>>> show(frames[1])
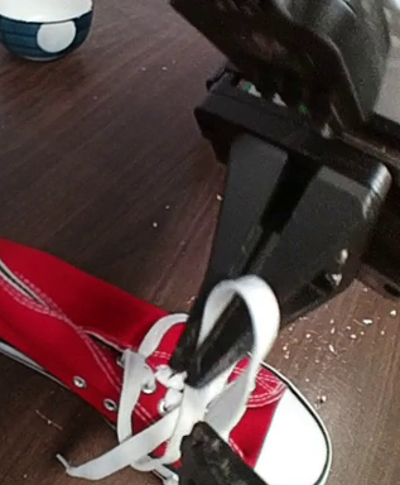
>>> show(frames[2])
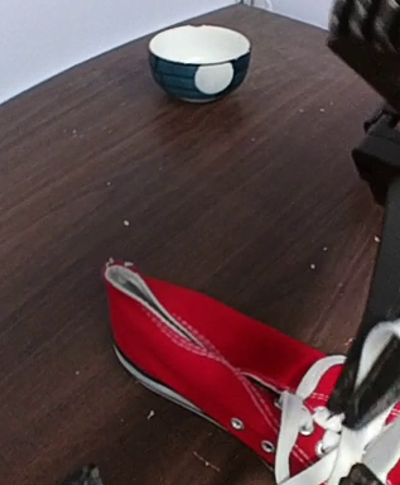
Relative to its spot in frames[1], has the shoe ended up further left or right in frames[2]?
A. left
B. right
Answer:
B. right
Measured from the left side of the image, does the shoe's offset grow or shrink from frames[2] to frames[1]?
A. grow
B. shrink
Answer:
B. shrink
